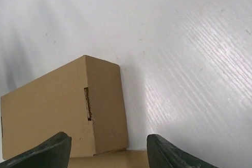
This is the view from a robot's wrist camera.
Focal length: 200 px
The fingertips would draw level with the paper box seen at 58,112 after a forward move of 5 cm.
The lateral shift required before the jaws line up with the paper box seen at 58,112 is 5 cm to the left.
